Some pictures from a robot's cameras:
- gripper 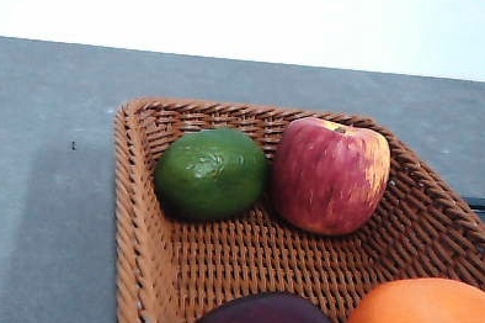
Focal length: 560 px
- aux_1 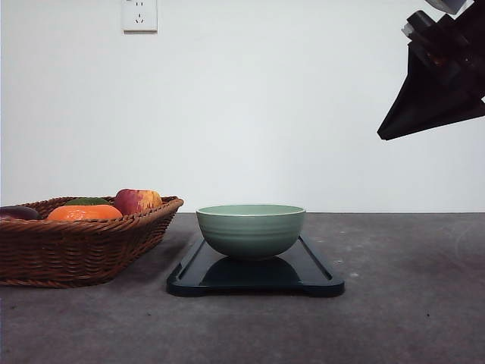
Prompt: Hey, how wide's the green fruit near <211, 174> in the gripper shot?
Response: To grasp the green fruit near <211, 174> in the gripper shot, the gripper must open about 2.9 inches.

